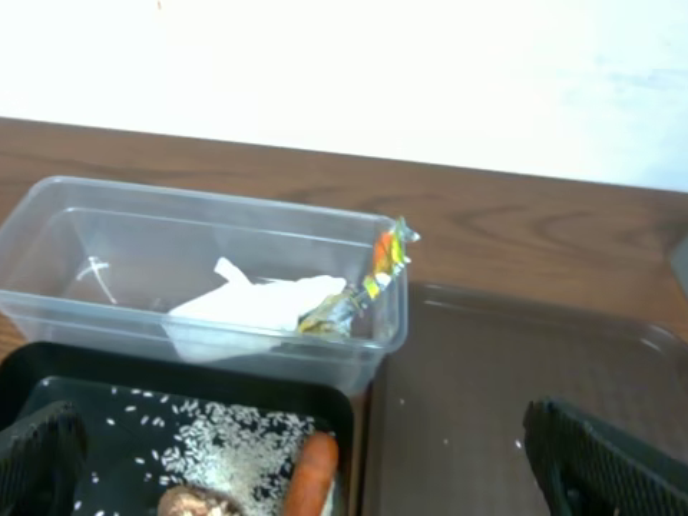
Could you work out the distance between pixel (522, 121) and pixel (467, 209) in cm? No need to be exact. Number only.
13

Could you work out the distance between pixel (240, 311) and pixel (397, 278) in cm? No need to be exact. Number only.
15

Could you work out the distance between pixel (681, 88) and pixel (390, 75) in cm? No need to be exact. Number only.
32

What's the depth to pixel (467, 209) in cm? No need to be exact. Number only.
58

What's the distance to pixel (390, 75) from the camera position in cm? No need to be exact. Number only.
54

